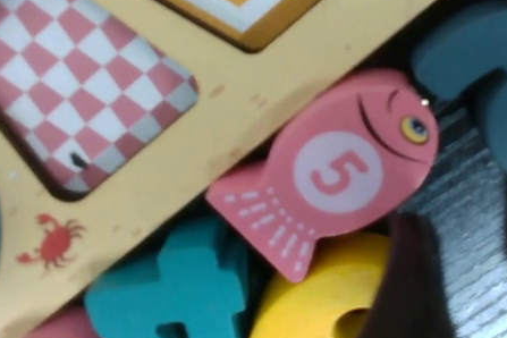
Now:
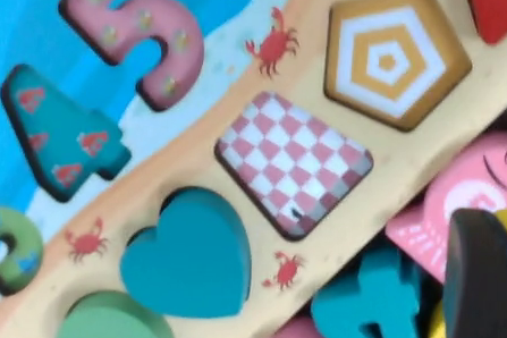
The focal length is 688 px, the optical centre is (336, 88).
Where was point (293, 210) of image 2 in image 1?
[72, 154]
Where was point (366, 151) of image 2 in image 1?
[191, 77]
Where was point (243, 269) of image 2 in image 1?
out of view
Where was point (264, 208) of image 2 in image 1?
[28, 148]
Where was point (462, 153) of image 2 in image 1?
[328, 92]
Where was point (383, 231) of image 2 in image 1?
[204, 196]
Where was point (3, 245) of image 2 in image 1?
out of view
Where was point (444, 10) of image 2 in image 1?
out of view
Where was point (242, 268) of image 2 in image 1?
out of view
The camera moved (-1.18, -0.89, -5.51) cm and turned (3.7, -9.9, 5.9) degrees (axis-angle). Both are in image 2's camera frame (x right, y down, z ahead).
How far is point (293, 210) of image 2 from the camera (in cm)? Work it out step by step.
Match in image 1: (72, 154)
Lens distortion: small
With the camera's turn undone = (72, 154) rotated by (-3.7, 9.9, -5.9) degrees = (209, 215)
Parallax in x = 209 - 293 = -84 px
Pixels from centre = 209 - 336 = -127 px
Depth = (focal length * move right - pixels from centre * move ahead) / parallax = (688 * (-1.18) - (-127) * (-5.51)) / (-84) = (-811.84 - 699.77) / (-84) = -1511.61 / (-84) = 18.0 cm
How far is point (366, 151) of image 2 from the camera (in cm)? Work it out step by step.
Match in image 1: (191, 77)
Lens distortion: small
With the camera's turn undone = (191, 77) rotated by (-3.7, 9.9, -5.9) degrees = (314, 130)
Parallax in x = 314 - 366 = -52 px
Pixels from centre = 314 - 336 = -22 px
Depth = (focal length * move right - pixels from centre * move ahead) / parallax = (688 * (-1.18) - (-22) * (-5.51)) / (-52) = (-811.84 - 121.22) / (-52) = -933.06 / (-52) = 17.9 cm
